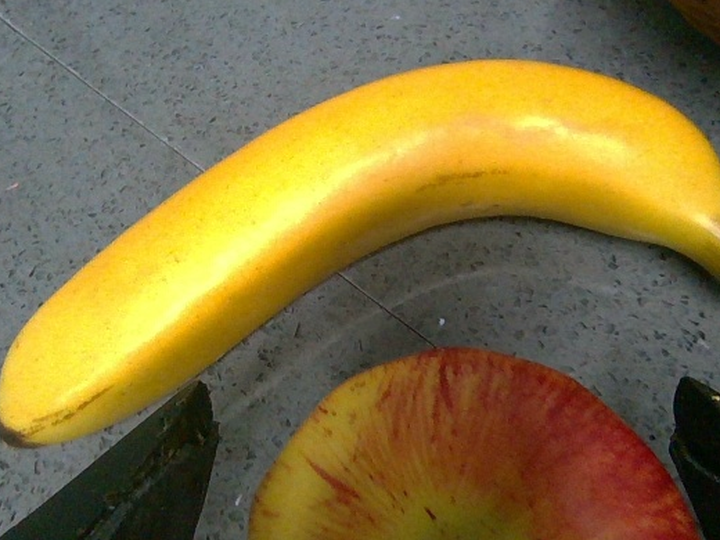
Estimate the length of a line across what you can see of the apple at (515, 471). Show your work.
Real size ≈ 5.7 cm
Opposite edges: (270, 471), (666, 471)
Apparent size = 666 - 270 = 396 px
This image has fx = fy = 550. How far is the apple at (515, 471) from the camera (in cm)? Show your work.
Depth = focal length * real size / apparent size = 550 * 5.7 / 396 = 7.9 cm
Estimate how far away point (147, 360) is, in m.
0.13
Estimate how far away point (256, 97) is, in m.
0.20
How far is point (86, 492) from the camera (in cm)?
6.7
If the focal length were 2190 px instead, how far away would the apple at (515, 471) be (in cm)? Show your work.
Depth = focal length * real size / apparent size = 2190 * 5.7 / 396 = 31.5 cm
